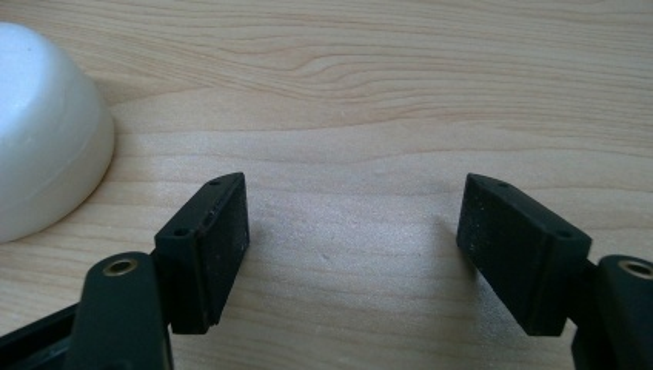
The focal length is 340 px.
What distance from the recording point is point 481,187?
82 mm

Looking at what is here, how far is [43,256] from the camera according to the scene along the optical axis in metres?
0.102

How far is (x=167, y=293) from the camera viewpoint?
63 mm

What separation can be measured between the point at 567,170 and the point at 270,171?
10.6 centimetres

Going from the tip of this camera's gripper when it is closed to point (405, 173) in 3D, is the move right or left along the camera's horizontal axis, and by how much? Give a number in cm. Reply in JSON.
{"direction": "right", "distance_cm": 1.9}

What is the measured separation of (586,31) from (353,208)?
144 millimetres

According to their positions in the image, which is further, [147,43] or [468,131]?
[147,43]

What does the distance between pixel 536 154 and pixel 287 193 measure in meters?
0.092

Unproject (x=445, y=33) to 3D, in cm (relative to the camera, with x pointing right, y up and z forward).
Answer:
(5.5, 7.0, 15.3)

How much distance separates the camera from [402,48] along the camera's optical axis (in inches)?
5.84

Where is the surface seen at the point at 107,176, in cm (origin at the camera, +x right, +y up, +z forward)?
(-7.6, 0.3, 11.6)

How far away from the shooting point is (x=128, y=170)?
4.62 inches

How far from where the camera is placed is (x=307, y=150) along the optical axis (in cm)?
12.2

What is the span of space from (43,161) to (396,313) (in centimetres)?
10.6

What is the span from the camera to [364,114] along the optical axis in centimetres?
13.0

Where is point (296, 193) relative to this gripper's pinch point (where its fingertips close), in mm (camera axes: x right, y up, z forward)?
(-19, 4, 1)

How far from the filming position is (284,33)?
152 mm

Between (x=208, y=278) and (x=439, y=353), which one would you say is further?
(x=439, y=353)

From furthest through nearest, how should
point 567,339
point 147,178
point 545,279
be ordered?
1. point 147,178
2. point 567,339
3. point 545,279

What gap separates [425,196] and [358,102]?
0.047 metres

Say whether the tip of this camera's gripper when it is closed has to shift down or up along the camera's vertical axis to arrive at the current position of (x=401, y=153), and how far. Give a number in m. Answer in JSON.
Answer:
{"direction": "up", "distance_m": 0.018}

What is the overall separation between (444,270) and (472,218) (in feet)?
0.078

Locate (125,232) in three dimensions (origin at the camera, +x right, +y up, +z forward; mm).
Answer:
(-64, -15, 106)

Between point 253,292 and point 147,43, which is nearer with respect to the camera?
point 253,292

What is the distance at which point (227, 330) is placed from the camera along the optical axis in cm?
9.3

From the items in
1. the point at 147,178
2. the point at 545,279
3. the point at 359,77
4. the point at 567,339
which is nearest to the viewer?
the point at 545,279

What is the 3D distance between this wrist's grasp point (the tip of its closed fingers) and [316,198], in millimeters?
12
